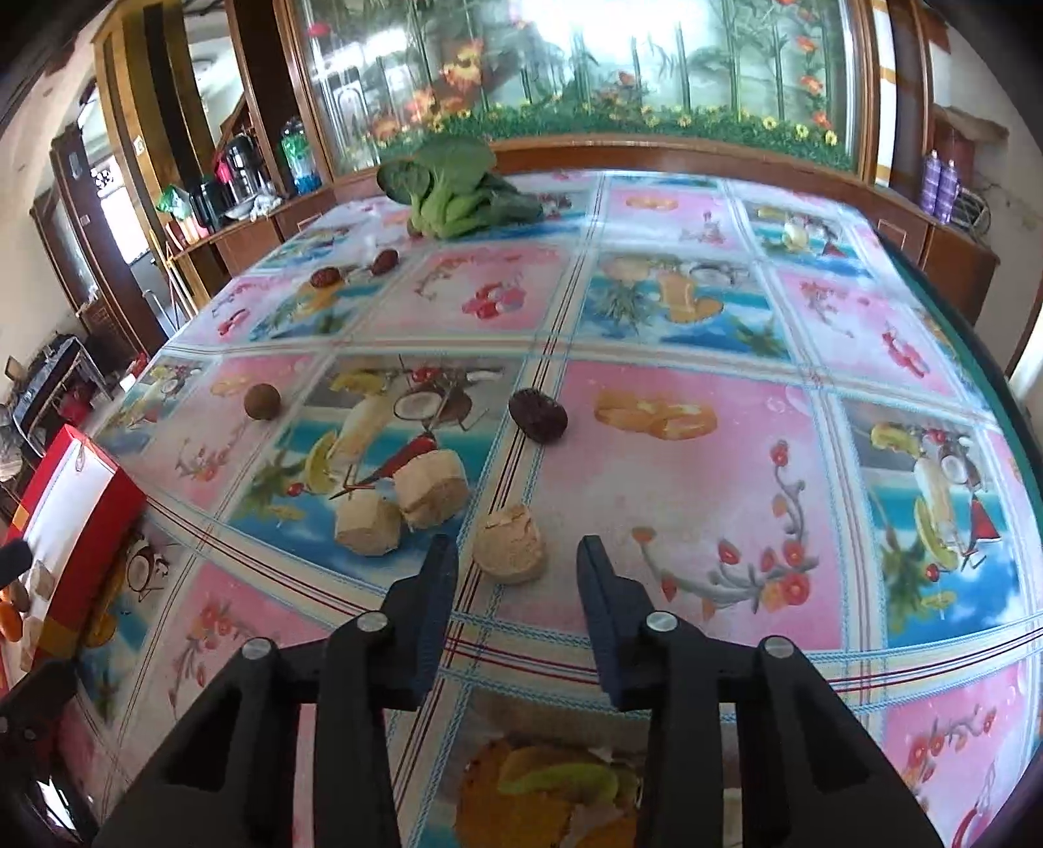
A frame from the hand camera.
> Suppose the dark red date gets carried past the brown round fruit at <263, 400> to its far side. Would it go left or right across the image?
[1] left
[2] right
[1] left
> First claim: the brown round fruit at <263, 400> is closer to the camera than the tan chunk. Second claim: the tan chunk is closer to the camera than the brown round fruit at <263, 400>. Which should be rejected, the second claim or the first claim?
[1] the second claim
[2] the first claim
[2] the first claim
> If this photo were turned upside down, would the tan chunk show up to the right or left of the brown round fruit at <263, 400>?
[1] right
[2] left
[2] left
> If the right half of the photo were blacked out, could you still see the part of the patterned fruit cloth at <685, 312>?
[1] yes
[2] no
[2] no
